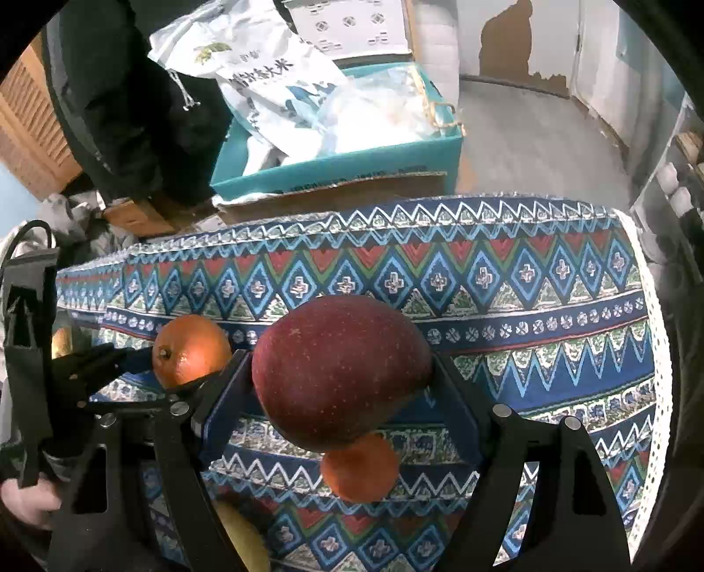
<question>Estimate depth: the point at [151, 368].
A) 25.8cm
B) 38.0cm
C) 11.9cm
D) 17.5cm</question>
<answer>D)</answer>
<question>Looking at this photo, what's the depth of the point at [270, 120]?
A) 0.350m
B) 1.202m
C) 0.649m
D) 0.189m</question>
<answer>A)</answer>
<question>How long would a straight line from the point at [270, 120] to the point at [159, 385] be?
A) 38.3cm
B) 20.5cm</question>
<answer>A)</answer>
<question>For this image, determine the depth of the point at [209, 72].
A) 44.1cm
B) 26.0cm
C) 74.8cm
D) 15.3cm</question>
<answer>B)</answer>
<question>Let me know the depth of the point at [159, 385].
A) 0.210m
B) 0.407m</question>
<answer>A)</answer>
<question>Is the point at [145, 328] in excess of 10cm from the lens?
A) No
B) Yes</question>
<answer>B)</answer>
